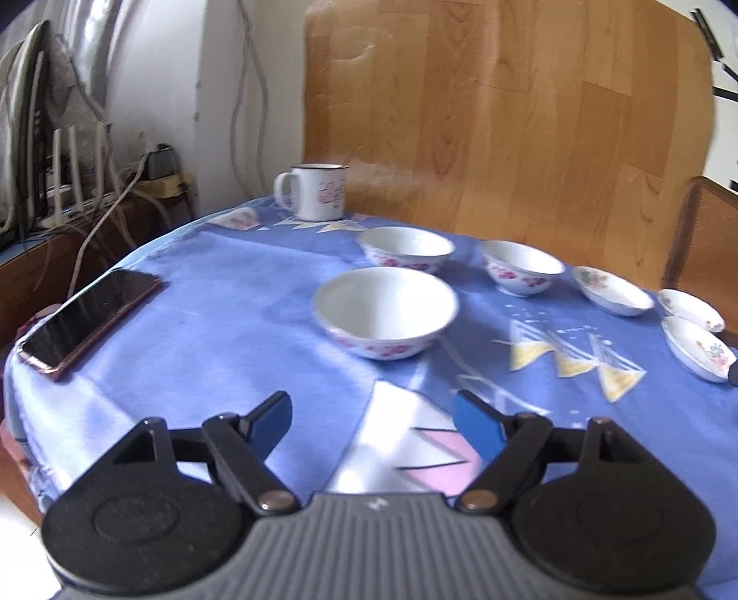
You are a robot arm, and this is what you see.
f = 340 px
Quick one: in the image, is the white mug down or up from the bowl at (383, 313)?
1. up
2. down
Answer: 1. up
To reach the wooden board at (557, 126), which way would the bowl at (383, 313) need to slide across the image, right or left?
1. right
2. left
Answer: 1. right
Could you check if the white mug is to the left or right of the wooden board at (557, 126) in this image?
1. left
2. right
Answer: 1. left
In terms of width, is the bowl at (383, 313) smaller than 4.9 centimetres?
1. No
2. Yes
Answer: 1. No
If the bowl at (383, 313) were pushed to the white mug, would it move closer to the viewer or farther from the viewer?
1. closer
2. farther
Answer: 2. farther
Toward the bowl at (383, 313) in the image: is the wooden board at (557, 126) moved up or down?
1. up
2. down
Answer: 2. down
